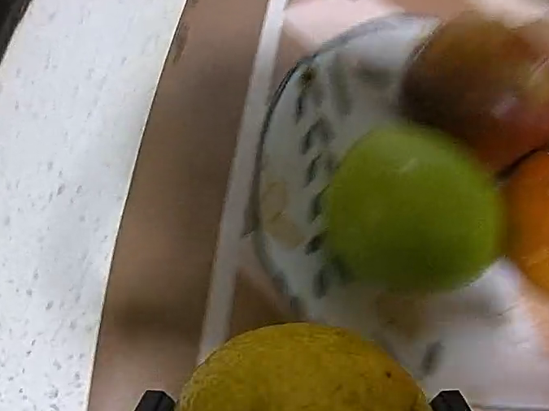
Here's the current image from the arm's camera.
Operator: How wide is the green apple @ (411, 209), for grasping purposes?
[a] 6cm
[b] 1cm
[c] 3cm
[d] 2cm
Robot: [a]
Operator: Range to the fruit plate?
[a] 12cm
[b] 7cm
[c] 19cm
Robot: [c]
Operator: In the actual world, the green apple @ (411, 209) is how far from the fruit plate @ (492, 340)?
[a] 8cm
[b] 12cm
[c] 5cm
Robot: [a]
